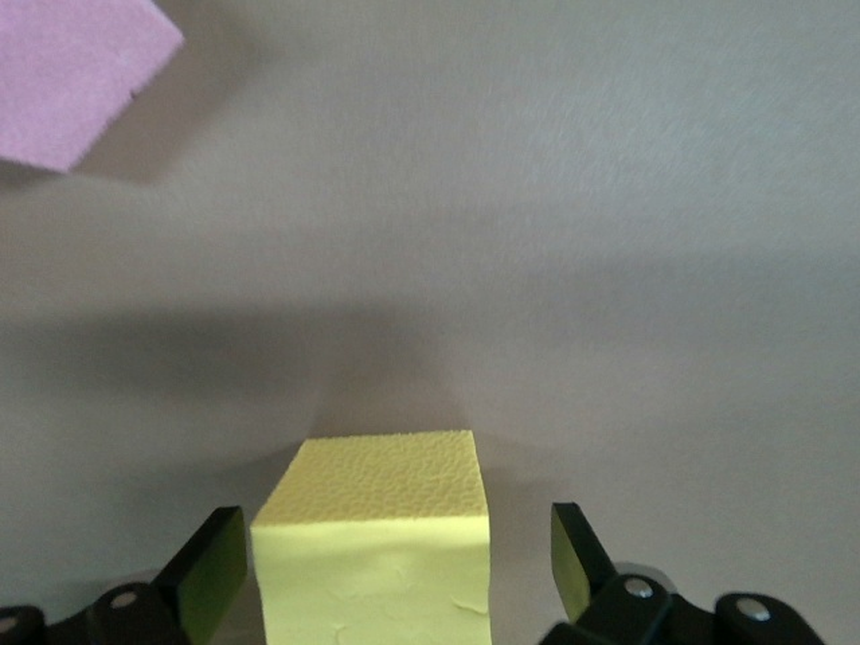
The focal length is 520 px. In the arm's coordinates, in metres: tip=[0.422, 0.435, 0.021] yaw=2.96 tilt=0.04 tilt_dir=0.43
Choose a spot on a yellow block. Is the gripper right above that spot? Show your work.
Yellow block: at (371, 531)
Spot straight below the gripper: (399, 513)
Error right in the picture ≈ -0.003 m
Error up in the picture ≈ 0.015 m (measured in the arm's xy plane; from this camera angle, the point appears below the landing spot)
Picture right, in the arm's axes = (cos(yaw), sin(yaw)) = (cos(2.96), sin(2.96)) = (-0.984, 0.181)
Picture up, in the arm's axes = (-sin(yaw), cos(yaw)) = (-0.181, -0.984)
Move = error right × picture right + error up × picture up = -0.003 × (-0.984, 0.181) + 0.015 × (-0.181, -0.984) = (0.000, -0.015) m
Target = tip + move = (0.422, 0.435) + (0.000, -0.015) = (0.422, 0.420) m
Distance to move = √(0.000² + (-0.015)²) = 0.015 m
Lined up (within 0.02 m)? 0.015 < 0.02, so yes
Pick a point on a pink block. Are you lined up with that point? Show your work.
Pink block: at (75, 57)
Spot straight below the gripper: (399, 513)
Error right in the picture ≈ -0.082 m
Error up in the picture ≈ 0.135 m
Picture right, in the arm's axes = (cos(yaw), sin(yaw)) = (cos(2.96), sin(2.96)) = (-0.984, 0.181)
Picture up, in the arm's axes = (-sin(yaw), cos(yaw)) = (-0.181, -0.984)
Move = error right × picture right + error up × picture up = -0.082 × (-0.984, 0.181) + 0.135 × (-0.181, -0.984) = (0.056, -0.148) m
Target = tip + move = (0.422, 0.435) + (0.056, -0.148) = (0.478, 0.287) m
Distance to move = √(0.056² + (-0.148)²) = 0.158 m
Lined up (within 0.02 m)? 0.158 ≥ 0.02, so no
